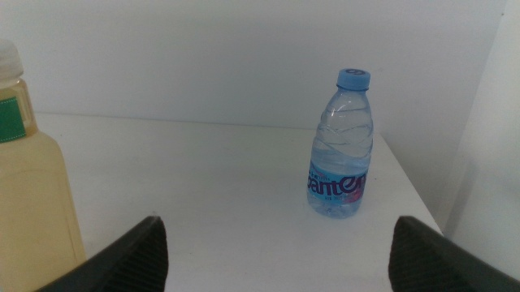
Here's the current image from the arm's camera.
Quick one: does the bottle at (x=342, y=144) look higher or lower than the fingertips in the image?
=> higher
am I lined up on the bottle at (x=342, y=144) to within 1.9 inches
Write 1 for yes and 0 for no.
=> 0
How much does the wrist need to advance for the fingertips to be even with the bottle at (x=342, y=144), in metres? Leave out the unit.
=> 0.248
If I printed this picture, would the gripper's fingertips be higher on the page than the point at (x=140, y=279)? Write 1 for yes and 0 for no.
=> 1
